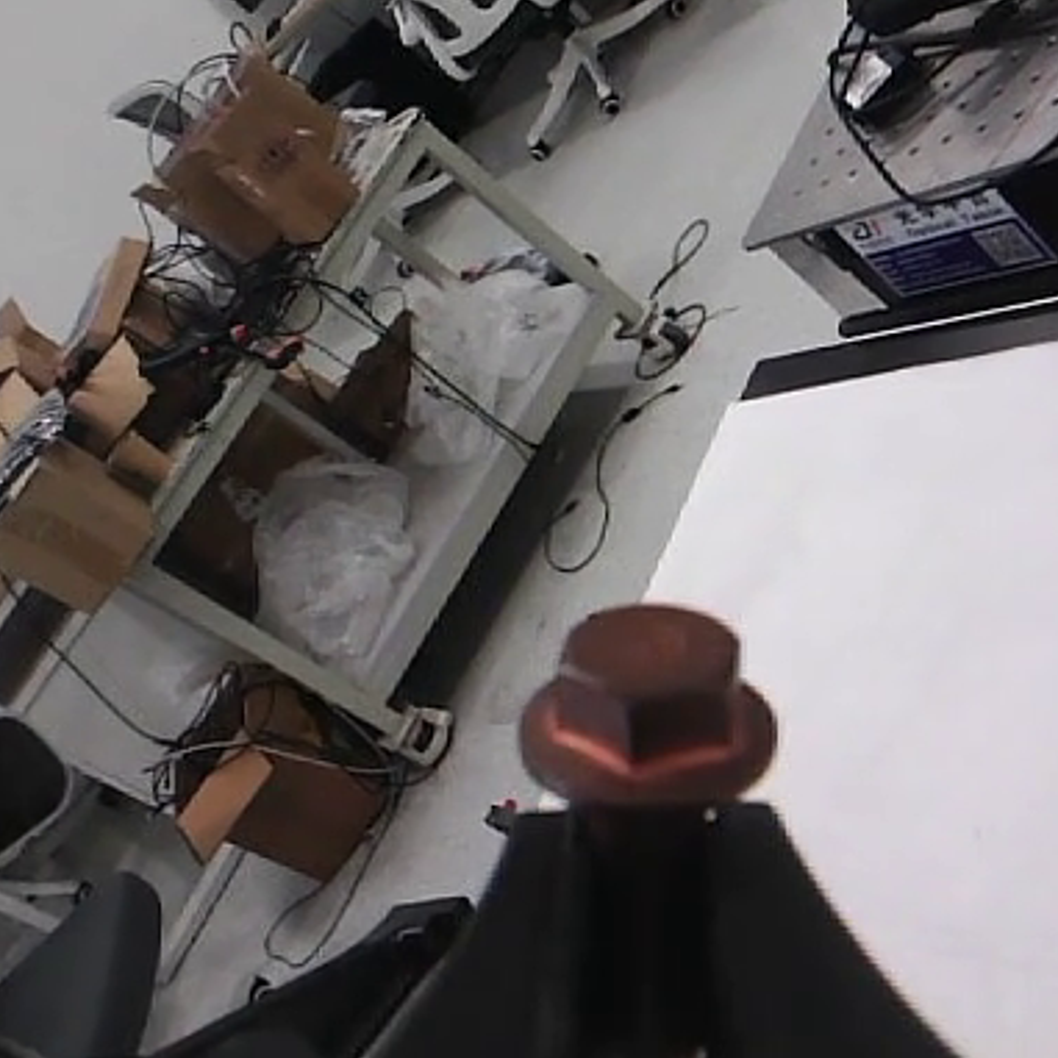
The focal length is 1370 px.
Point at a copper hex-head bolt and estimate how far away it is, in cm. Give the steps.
Position in the image: (648, 720)
Edge pixels: (529, 706), (767, 706)
Size in the image = 767 - 529 = 238 px
Physical size ≈ 1.7 cm
Distance = focal length * physical size / size in the image = 1370 * 1.7 / 238 = 9.8 cm
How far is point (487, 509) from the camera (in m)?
2.62
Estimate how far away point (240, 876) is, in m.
2.86
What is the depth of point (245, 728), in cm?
249.1
